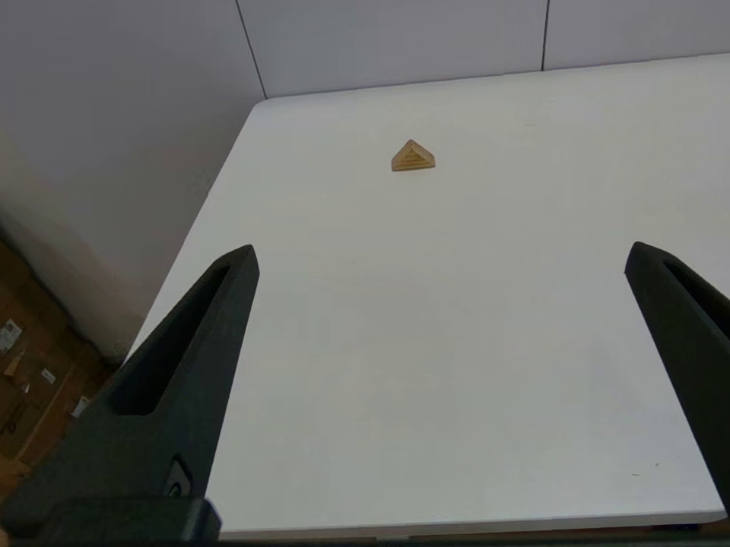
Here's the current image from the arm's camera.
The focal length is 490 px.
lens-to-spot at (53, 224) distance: 40.0 in
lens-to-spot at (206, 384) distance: 3.6 in
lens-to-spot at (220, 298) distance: 4.0 in
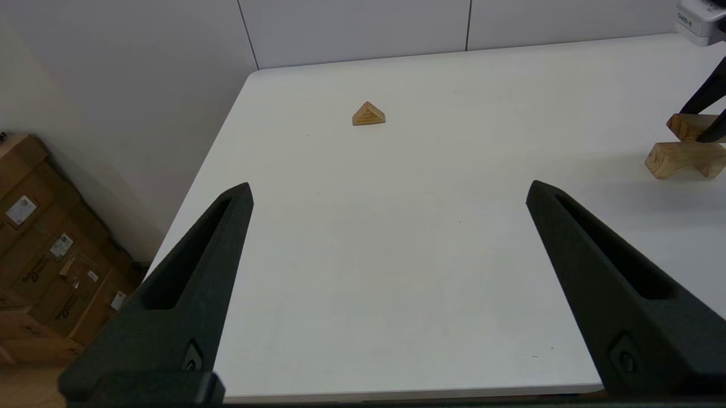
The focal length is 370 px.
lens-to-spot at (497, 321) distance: 11.9 in
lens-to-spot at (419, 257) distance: 14.0 in
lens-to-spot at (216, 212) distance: 3.9 in
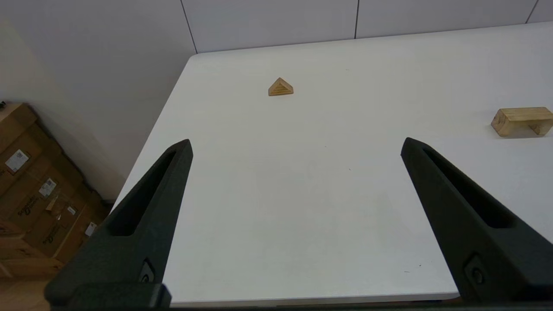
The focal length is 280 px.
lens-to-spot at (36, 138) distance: 36.1 in
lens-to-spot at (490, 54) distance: 22.7 in
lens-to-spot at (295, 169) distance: 15.4 in
